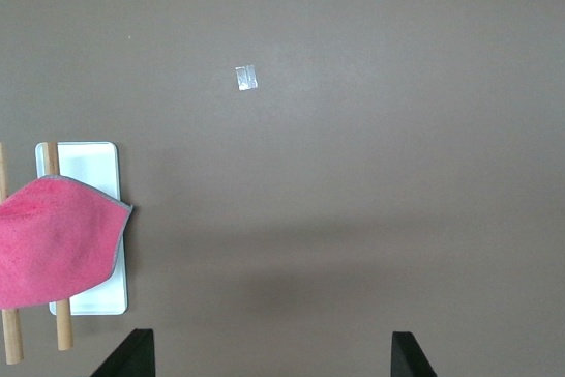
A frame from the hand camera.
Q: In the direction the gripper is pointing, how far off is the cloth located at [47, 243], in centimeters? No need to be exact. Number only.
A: 26
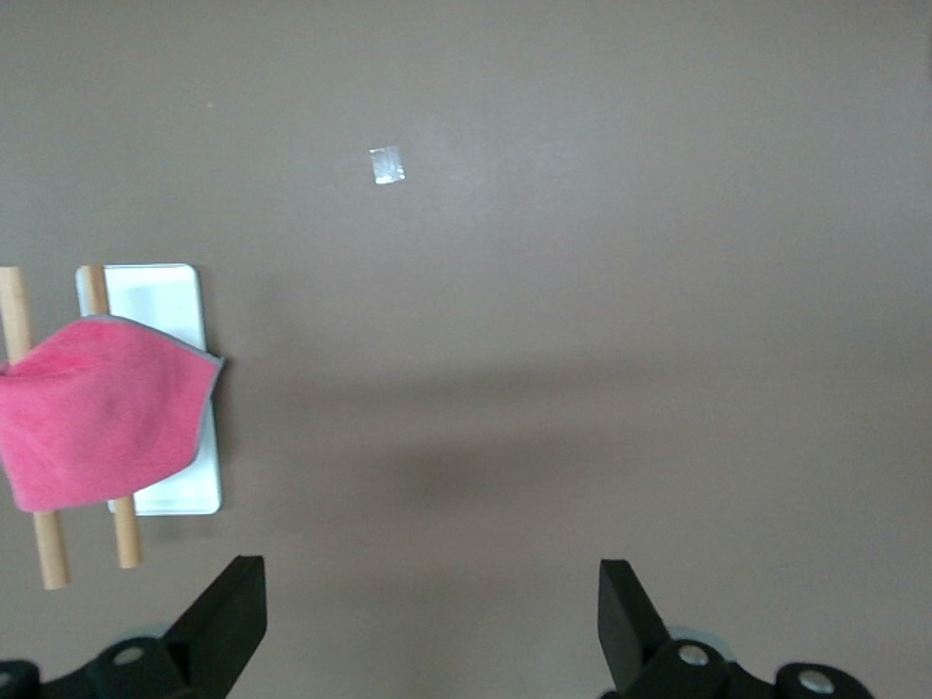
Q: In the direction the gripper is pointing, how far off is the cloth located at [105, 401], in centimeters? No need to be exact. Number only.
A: 25
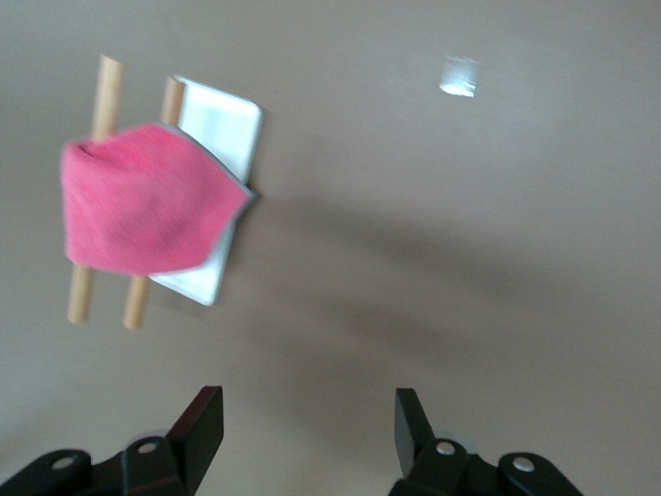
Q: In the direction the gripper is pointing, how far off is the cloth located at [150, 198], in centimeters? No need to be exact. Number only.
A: 18
